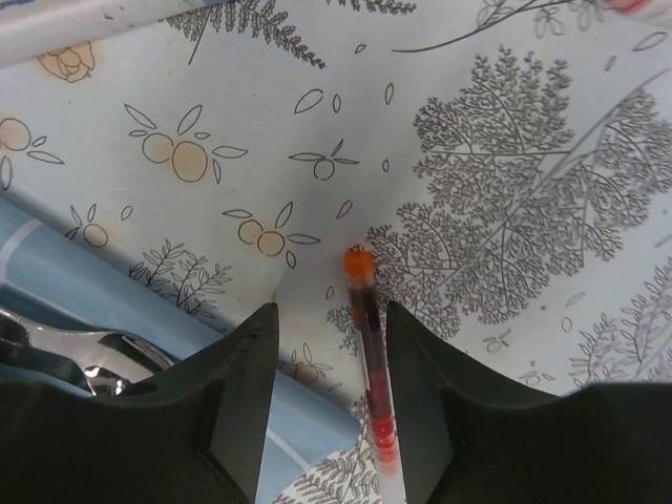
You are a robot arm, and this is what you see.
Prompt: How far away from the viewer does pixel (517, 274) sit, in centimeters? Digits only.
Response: 15.1

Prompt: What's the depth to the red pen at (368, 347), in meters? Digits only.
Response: 0.157

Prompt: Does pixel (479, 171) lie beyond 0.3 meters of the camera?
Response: No

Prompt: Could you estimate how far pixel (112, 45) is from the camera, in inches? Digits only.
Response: 4.4

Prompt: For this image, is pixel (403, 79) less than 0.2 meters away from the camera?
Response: Yes

